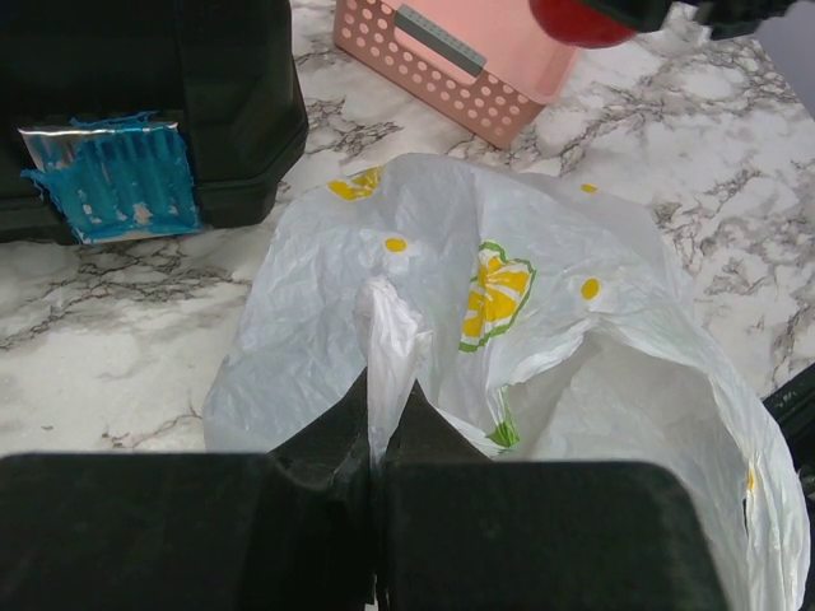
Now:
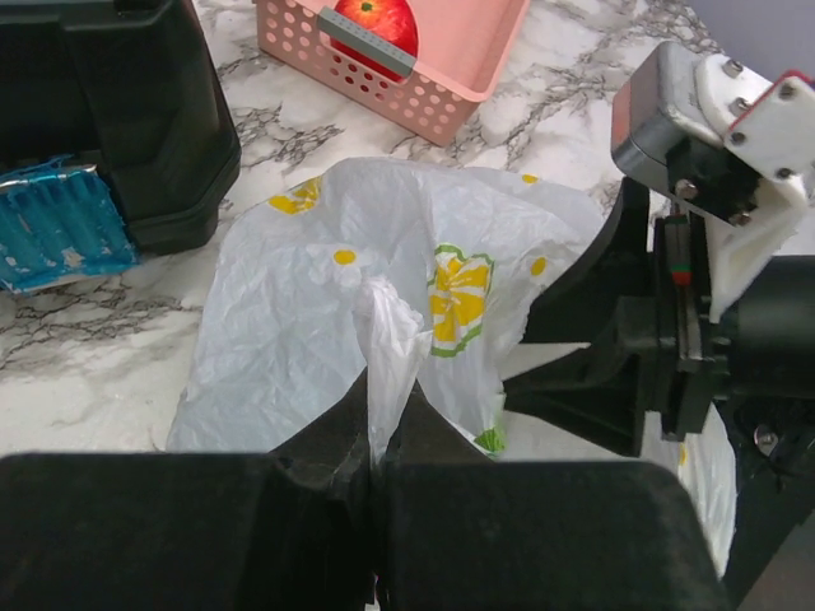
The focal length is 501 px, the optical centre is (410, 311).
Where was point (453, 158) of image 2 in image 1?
[507, 165]
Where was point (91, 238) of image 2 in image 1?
[161, 195]
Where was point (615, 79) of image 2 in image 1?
[675, 103]
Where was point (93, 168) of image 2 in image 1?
[175, 125]
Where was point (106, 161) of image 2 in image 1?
[188, 119]
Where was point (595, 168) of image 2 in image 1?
[648, 188]
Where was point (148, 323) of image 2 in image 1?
[198, 291]
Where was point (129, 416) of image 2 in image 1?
[171, 378]
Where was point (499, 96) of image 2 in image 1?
[557, 109]
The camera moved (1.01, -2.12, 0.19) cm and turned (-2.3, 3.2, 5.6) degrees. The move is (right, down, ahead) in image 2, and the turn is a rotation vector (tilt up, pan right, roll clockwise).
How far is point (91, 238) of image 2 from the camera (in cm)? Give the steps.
In image 1: (161, 195)
Lens distortion: small
With the camera's turn undone = (161, 195) rotated by (2.3, -3.2, -5.6) degrees = (111, 197)
Shift in y = 197 - 238 = -41 px
Pixels from centre = 197 - 311 = -114 px
Depth = (focal length * move down - pixels from centre * move ahead) / shift = (501 * (-2.12) - (-114) * 0.19) / (-41) = (-1062.12 - (-21.66)) / (-41) = -1040.46 / (-41) = 25.4 cm
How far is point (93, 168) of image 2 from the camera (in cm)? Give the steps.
In image 1: (175, 125)
Lens distortion: small
With the camera's turn undone = (175, 125) rotated by (2.3, -3.2, -5.6) degrees = (117, 122)
Shift in y = 122 - 168 = -46 px
Pixels from centre = 122 - 311 = -189 px
Depth = (focal length * move down - pixels from centre * move ahead) / shift = (501 * (-2.12) - (-189) * 0.19) / (-46) = (-1062.12 - (-35.91)) / (-46) = -1026.21 / (-46) = 22.3 cm
